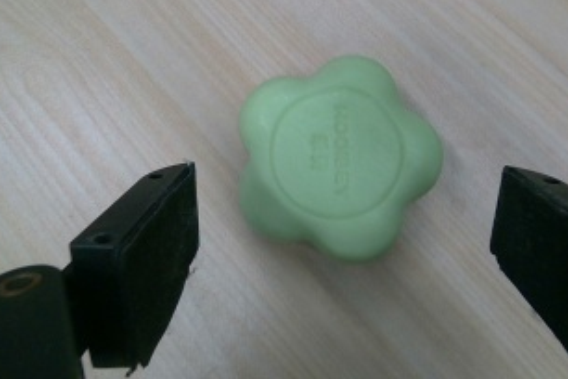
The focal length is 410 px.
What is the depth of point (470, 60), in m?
0.16
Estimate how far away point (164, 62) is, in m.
0.16
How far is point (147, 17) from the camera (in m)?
0.16
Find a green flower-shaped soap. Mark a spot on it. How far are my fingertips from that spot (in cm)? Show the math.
Where the fingertips would meet: pixel (337, 179), depth ≈ 11.2 cm
Green flower-shaped soap: pixel (346, 151), depth ≈ 11.9 cm
Forward = object depth - fingertip depth = 11.9 - 11.2 = 0.7 cm
Right of the fingertips ≈ 0.3 cm
Down from the fingertips ≈ -0.8 cm
Distance = √(forward² + right² + down²) = √(0.7² + 0.3² + (-0.8)²) = 1.1 cm
